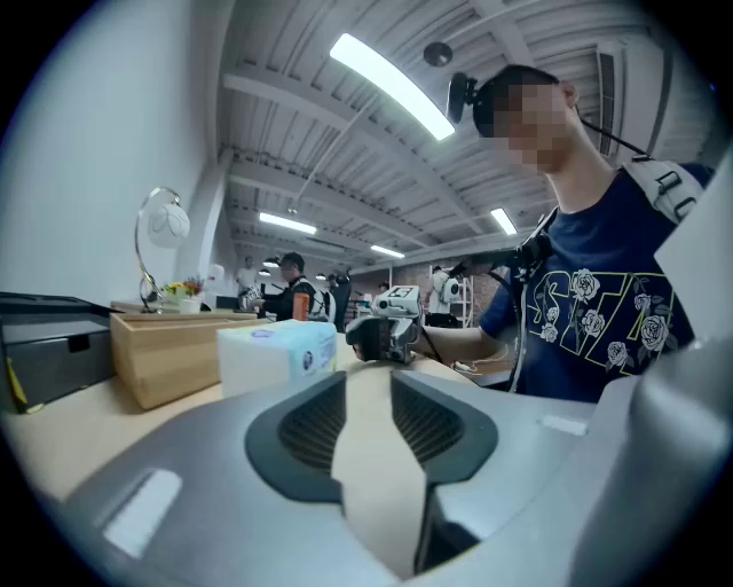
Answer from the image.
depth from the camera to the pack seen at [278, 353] 121 mm
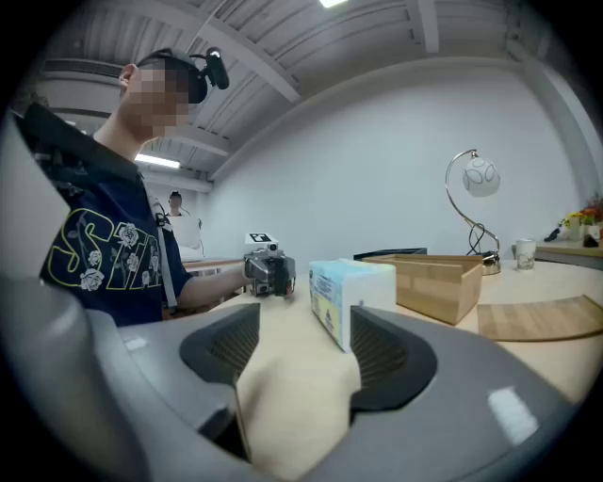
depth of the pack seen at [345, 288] 138 mm
